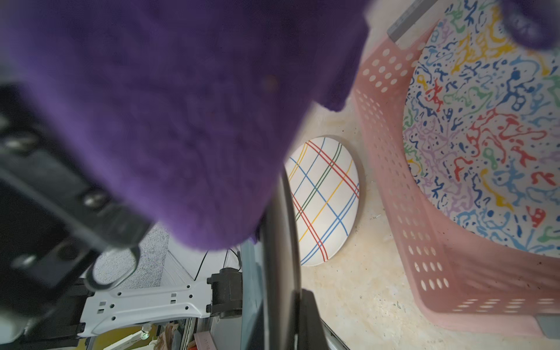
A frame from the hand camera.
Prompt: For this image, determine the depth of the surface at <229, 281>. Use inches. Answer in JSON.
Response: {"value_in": 16.2}

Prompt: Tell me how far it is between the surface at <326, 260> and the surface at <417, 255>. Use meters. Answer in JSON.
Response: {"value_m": 0.174}

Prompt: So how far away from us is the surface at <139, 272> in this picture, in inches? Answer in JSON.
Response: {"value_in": 24.1}

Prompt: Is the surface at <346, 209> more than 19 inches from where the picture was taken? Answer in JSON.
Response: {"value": false}

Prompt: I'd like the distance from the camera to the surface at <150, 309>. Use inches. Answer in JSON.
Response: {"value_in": 13.3}

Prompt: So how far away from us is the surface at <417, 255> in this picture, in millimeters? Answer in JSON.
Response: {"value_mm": 188}

